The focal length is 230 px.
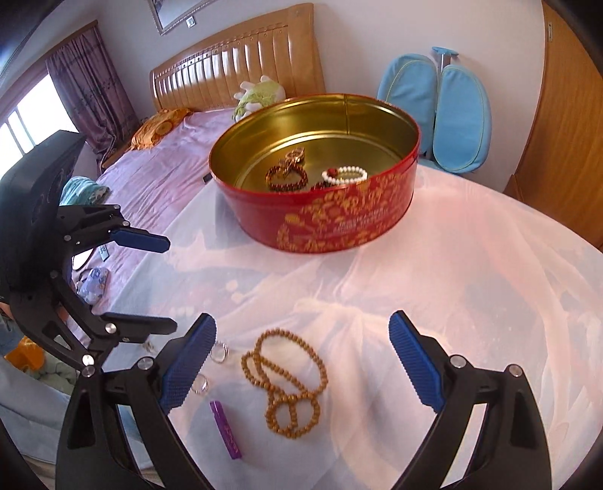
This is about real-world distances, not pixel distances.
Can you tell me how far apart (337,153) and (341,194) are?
7.88 inches

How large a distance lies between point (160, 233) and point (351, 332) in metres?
0.738

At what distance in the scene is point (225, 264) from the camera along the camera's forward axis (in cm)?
25.9

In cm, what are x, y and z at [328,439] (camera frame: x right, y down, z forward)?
(2.0, 15.3, 14.0)

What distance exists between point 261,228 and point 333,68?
1.117 meters

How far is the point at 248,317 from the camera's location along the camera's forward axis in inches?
8.52

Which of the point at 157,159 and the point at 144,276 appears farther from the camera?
the point at 157,159

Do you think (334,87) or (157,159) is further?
(157,159)

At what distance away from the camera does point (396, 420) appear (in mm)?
139

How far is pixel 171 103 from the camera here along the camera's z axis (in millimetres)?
1465

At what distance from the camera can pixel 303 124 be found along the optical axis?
0.370 m

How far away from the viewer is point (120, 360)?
0.659 ft

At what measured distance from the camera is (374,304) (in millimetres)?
203

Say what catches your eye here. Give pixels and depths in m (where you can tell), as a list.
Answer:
- purple clip (226, 430): 0.148 m
- wooden bead strand (286, 381)

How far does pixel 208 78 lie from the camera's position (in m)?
1.144

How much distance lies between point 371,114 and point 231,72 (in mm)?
1271

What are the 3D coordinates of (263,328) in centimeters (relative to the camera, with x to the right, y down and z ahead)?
(-3.9, 7.3, 20.8)

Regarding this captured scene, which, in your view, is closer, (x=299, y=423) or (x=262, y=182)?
(x=299, y=423)
